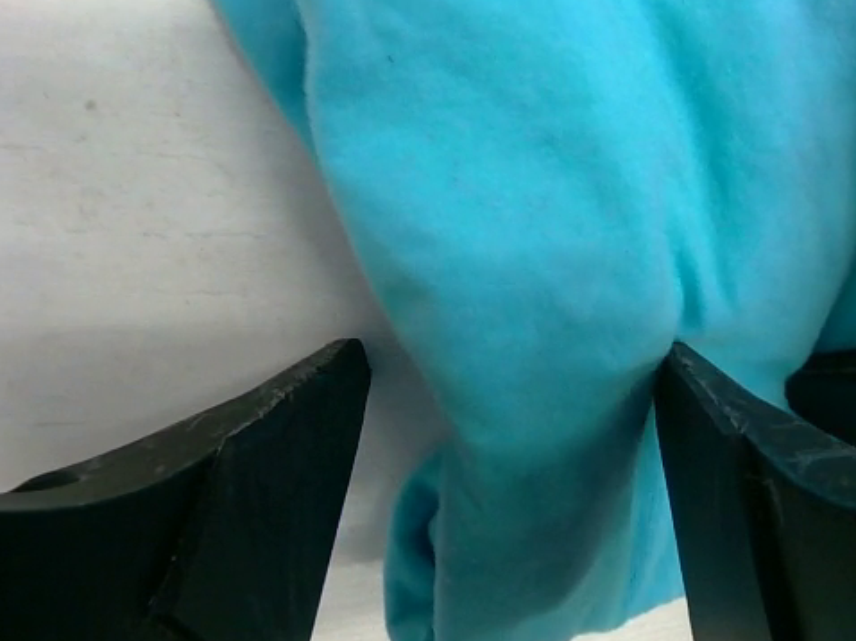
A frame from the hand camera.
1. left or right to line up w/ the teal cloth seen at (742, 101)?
Right.
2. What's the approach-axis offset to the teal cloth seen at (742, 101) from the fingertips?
2.7 centimeters.
